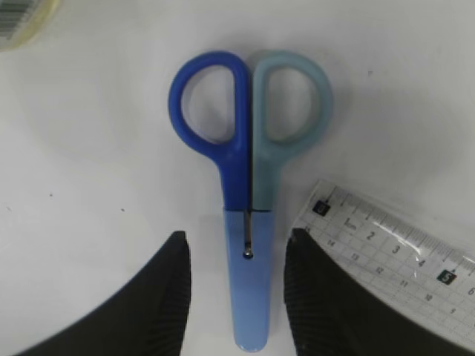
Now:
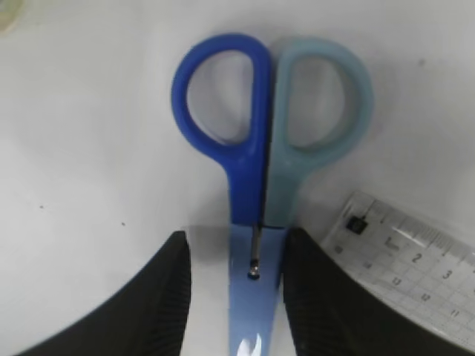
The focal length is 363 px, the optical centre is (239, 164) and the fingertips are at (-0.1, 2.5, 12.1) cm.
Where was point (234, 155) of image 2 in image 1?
[223, 151]
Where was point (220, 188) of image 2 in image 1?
[211, 180]
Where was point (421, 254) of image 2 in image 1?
[374, 232]
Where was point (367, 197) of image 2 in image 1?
[329, 184]
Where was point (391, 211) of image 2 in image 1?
[349, 196]
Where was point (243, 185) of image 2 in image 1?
[232, 177]
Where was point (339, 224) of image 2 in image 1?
[307, 207]
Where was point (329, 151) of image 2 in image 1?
[300, 144]
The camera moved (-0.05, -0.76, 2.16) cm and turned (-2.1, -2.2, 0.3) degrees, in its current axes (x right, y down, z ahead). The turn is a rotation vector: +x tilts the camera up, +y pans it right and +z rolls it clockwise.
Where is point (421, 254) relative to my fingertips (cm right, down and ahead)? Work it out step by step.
In image 1: (374, 232)
Lens distortion: small
With the camera's turn undone = (374, 232) rotated by (2.1, 2.2, -0.3) degrees = (390, 218)
Shift in y = 218 - 254 = -36 px
Pixels from centre = 218 - 164 = 54 px
Depth = (focal length * move down - pixels from centre * move ahead) / shift = (363 * (-0.76) - 54 * 2.16) / (-36) = (-275.88 - 116.64) / (-36) = -392.52 / (-36) = 10.9 cm
Right of the camera = (x - centre x) * depth / focal length = (421 - 239) * 10.9 / 363 = 5.5 cm
Down from the camera = (y - centre y) * depth / focal length = (254 - 164) * 10.9 / 363 = 2.7 cm
Offset = (right, down, depth) - fingertips = (5.5, 2.7, 10.9) - (-0.1, 2.5, 12.1) = (5.6, 0.2, -1.2) cm
Would closing now pinch that exact spot? no
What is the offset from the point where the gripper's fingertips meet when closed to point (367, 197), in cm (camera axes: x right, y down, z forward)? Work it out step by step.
In image 1: (329, 184)
Lens distortion: small
With the camera's turn undone = (329, 184) rotated by (2.1, 2.2, -0.3) degrees = (344, 170)
Shift in y = 170 - 197 = -27 px
Pixels from centre = 170 - 164 = 6 px
Depth = (focal length * move down - pixels from centre * move ahead) / shift = (363 * (-0.76) - 6 * 2.16) / (-27) = (-275.88 - 12.96) / (-27) = -288.84 / (-27) = 10.7 cm
Right of the camera = (x - centre x) * depth / focal length = (367 - 239) * 10.7 / 363 = 3.8 cm
Down from the camera = (y - centre y) * depth / focal length = (197 - 164) * 10.7 / 363 = 1.0 cm
Offset = (right, down, depth) - fingertips = (3.8, 1.0, 10.7) - (-0.1, 2.5, 12.1) = (3.9, -1.5, -1.4) cm
Would closing now pinch that exact spot? no
